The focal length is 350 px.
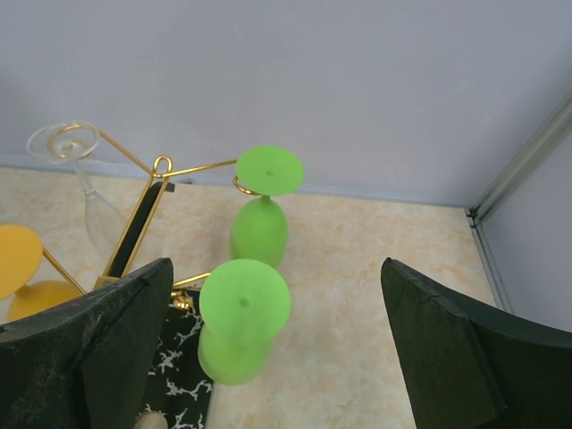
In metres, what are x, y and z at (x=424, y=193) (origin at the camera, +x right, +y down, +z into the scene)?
(0.304, -0.052, 0.764)

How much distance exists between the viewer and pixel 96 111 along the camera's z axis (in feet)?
2.081

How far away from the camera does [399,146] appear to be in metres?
0.665

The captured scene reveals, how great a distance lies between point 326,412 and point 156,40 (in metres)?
0.604

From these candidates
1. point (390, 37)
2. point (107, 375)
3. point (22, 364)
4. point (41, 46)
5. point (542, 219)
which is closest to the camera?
point (22, 364)

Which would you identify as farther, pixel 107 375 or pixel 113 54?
pixel 113 54

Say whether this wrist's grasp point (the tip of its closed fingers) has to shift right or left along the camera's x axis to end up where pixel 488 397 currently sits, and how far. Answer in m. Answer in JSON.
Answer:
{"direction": "right", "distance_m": 0.047}

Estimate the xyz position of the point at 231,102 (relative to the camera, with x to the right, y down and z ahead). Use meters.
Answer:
(-0.094, -0.200, 0.608)

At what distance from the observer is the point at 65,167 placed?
72.2cm

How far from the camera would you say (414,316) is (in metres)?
0.113

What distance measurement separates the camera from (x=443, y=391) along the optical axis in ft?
0.305

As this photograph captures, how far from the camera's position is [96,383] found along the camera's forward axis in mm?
87

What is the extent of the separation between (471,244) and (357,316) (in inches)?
11.81

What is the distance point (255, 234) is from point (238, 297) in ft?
0.515

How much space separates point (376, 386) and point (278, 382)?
0.488 ft

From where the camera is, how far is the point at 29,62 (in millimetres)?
562

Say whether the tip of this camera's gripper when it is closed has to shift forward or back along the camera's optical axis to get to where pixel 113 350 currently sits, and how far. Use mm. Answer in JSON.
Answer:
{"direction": "back", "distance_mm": 53}

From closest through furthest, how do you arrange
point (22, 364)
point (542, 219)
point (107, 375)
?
point (22, 364), point (107, 375), point (542, 219)

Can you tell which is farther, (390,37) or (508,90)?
(508,90)

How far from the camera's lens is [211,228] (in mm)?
666

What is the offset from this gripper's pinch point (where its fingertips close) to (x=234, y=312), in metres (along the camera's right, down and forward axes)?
(-0.038, 0.056, 0.132)

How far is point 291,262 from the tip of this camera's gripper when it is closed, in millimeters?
493

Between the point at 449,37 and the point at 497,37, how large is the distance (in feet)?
0.227

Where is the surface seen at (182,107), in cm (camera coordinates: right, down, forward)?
(-18.4, -19.5, 62.1)

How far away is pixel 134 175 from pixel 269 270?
0.534m

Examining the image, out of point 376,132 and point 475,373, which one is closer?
point 475,373

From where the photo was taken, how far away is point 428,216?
0.735 metres
